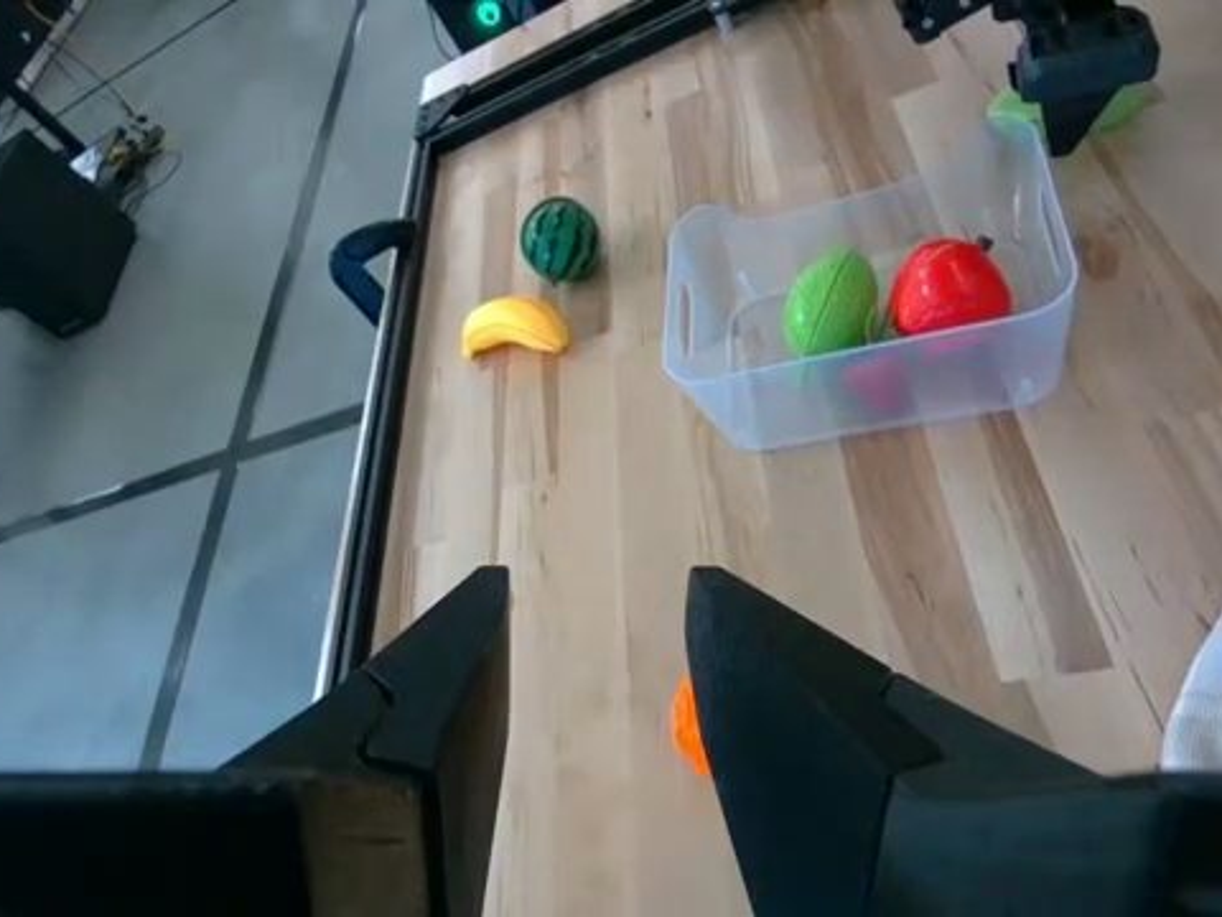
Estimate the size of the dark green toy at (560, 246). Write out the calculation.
Real span ≈ 6.2 cm
Edges: (560, 197), (560, 281)
Span in pixels = 281 - 197 = 84 px
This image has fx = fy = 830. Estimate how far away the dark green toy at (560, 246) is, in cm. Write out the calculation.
Depth = focal length * real span / span in pixels = 830 * 6.2 / 84 = 61.3 cm
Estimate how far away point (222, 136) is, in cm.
365.3
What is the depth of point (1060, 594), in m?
0.37
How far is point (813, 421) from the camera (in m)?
0.46
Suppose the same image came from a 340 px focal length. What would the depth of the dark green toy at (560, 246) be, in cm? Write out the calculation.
Depth = focal length * real span / span in pixels = 340 * 6.2 / 84 = 25.1 cm
